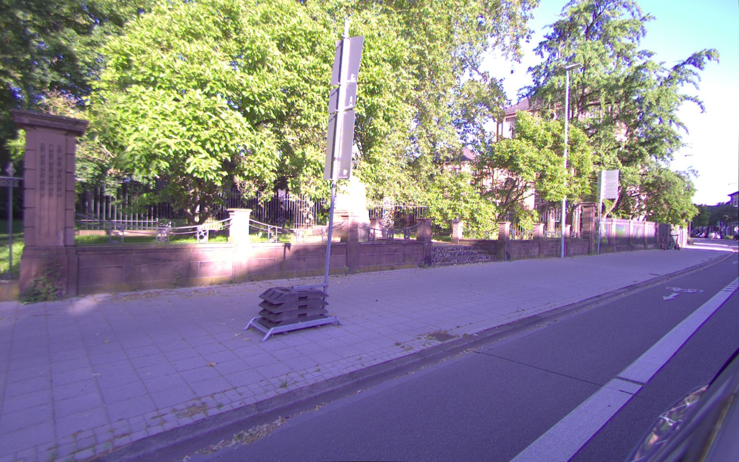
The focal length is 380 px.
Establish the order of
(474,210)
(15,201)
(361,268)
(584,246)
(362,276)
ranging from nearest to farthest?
1. (15,201)
2. (362,276)
3. (361,268)
4. (474,210)
5. (584,246)

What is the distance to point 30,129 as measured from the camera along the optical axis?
5697 millimetres

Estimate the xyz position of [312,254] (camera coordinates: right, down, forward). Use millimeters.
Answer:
(-1243, 633, 9104)

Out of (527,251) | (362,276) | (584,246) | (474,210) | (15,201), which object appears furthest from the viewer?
(584,246)

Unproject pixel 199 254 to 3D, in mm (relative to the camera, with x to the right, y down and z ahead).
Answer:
(-3189, 514, 7388)

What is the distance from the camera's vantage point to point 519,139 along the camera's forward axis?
1821 cm

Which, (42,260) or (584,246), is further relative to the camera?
(584,246)

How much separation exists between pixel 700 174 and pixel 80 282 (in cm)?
4113

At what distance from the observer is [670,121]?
25025 millimetres

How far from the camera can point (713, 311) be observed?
6974 millimetres

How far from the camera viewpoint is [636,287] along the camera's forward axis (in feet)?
32.2

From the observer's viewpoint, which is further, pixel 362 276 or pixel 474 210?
pixel 474 210

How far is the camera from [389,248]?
35.3 ft

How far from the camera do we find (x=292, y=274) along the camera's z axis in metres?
8.75

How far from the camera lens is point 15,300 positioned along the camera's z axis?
18.4 feet

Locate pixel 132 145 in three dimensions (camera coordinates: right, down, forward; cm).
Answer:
(-345, -116, 569)

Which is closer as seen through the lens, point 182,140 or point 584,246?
point 182,140

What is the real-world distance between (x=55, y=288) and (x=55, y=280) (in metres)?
0.12

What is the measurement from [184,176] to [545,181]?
15272 millimetres

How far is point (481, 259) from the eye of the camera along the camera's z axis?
14066 millimetres

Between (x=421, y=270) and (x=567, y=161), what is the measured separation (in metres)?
12.8

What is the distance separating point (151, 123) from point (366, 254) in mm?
5881

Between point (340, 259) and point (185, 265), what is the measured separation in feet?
12.1
